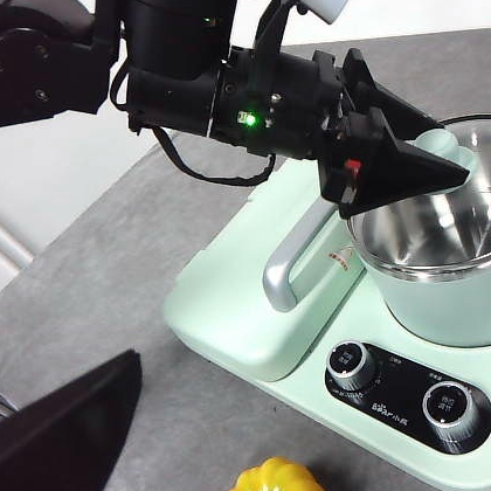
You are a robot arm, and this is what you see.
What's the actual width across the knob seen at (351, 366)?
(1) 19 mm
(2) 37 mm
(2) 37 mm
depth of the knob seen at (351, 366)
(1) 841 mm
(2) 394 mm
(2) 394 mm
